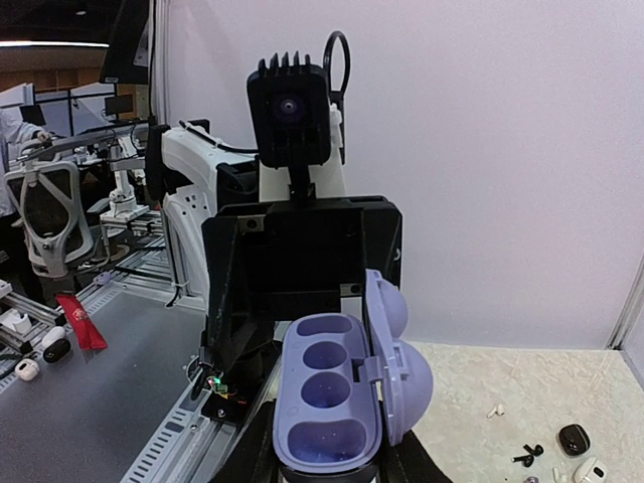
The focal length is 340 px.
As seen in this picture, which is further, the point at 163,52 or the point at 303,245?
the point at 163,52

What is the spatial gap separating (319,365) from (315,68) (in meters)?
0.122

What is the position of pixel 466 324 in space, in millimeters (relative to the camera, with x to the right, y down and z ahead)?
(289, 170, 639)

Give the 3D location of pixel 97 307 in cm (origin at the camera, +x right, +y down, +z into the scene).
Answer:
(-53.4, 15.8, 68.1)

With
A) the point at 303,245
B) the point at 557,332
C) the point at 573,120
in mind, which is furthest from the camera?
the point at 557,332

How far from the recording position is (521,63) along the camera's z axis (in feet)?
1.454

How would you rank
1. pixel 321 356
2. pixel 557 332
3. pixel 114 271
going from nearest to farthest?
pixel 321 356 → pixel 557 332 → pixel 114 271

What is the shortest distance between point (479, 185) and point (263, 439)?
22.11 inches

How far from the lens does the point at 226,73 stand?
559 mm

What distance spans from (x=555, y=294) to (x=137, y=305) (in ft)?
2.960

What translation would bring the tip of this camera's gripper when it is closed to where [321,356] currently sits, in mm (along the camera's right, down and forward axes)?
(-2, -16, 11)

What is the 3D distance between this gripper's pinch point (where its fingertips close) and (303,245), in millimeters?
107

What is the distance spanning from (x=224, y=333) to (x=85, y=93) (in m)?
4.626

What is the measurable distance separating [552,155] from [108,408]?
84.5 centimetres

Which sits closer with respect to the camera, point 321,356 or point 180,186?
point 321,356

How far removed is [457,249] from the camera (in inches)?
23.15

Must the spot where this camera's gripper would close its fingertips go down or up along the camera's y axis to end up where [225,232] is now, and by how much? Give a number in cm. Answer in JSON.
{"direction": "up", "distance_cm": 5.6}

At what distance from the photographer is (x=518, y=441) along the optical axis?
385 mm

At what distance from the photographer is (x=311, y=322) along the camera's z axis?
116 millimetres

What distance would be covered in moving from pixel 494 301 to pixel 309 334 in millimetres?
605

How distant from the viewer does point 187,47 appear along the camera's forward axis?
554 mm

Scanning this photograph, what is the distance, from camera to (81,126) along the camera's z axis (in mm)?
3279

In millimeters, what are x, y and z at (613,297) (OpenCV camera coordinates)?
(619, 121, 543)

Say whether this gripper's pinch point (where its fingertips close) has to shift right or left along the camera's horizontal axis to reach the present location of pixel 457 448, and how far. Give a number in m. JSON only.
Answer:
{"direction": "right", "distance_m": 0.185}

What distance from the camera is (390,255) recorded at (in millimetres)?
151

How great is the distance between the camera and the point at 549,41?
1.359 feet

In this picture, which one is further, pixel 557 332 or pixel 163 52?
pixel 557 332
